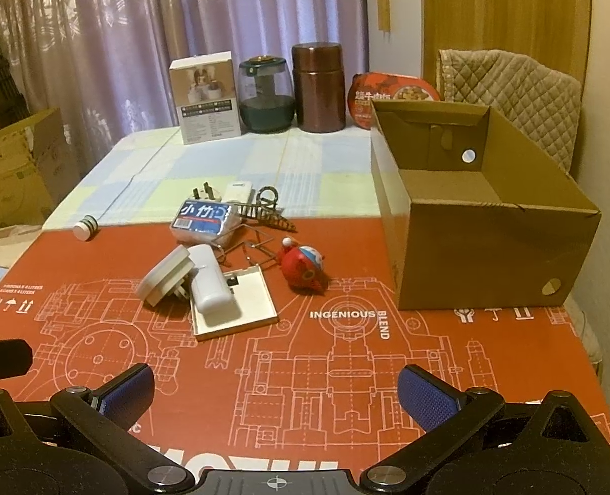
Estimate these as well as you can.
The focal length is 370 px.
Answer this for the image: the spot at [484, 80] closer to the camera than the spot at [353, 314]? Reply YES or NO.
NO.
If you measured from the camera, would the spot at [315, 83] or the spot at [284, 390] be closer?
The spot at [284, 390].
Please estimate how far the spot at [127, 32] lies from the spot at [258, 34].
61.7 cm.
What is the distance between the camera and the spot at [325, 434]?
27.8 cm.
